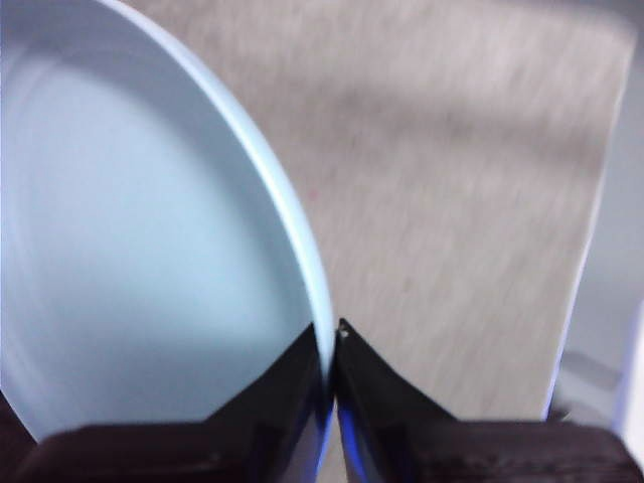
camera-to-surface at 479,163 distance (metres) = 0.466
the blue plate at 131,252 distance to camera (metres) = 0.163
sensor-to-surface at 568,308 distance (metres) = 0.370
